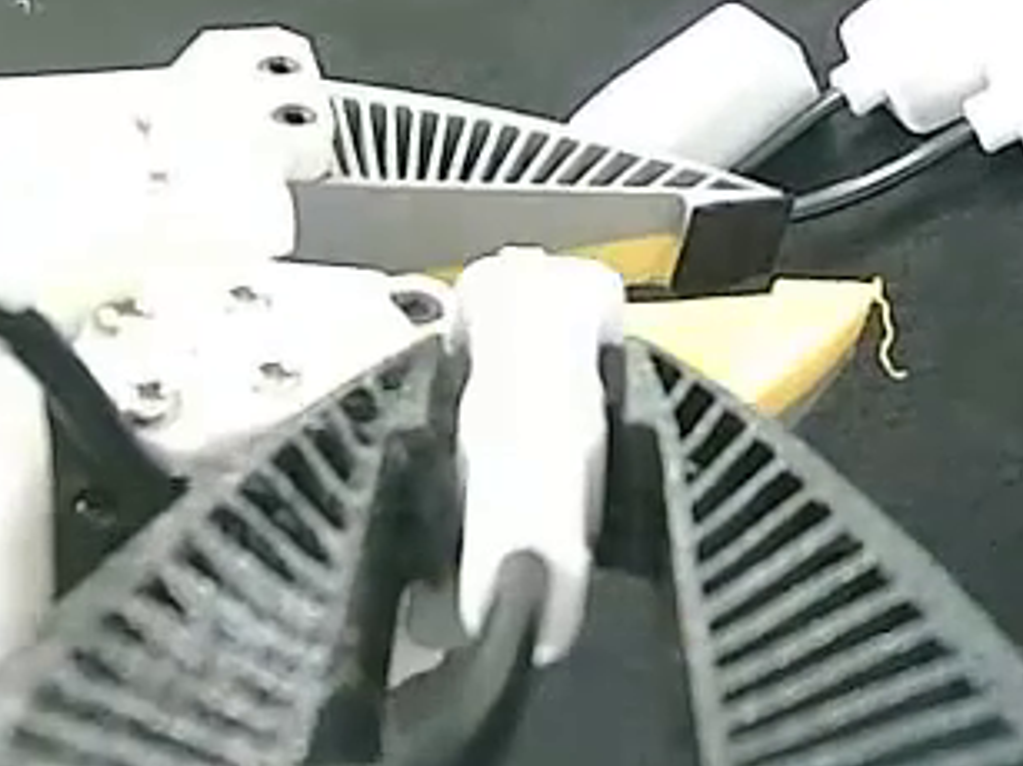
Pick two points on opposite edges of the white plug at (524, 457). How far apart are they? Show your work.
Actual size ≈ 1.2 cm
Edge pixels: (458, 457), (604, 457)
Apparent size = 604 − 458 = 146 px
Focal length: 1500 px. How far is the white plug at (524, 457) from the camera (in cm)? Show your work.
Depth = focal length × actual size ÷ apparent size = 1500 × 1.2 ÷ 146 = 12.3 cm
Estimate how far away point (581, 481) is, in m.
0.117
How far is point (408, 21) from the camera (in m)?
0.390
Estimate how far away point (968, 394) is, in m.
0.250
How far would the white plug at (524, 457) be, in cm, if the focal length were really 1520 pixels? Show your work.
Depth = focal length × actual size ÷ apparent size = 1520 × 1.2 ÷ 146 = 12.5 cm
